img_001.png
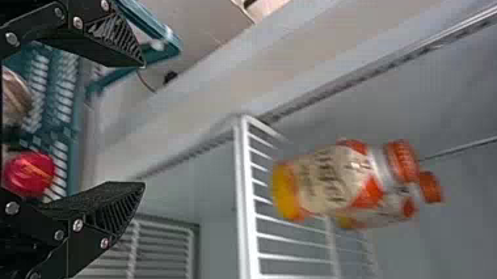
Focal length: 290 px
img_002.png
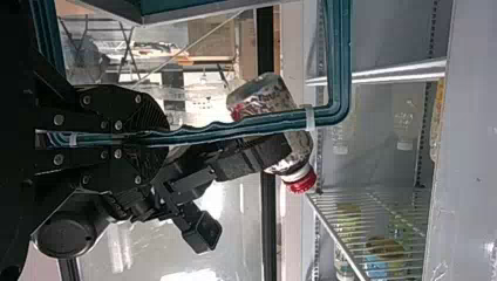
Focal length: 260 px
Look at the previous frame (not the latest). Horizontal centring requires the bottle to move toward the left.
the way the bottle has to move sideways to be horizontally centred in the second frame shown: left.
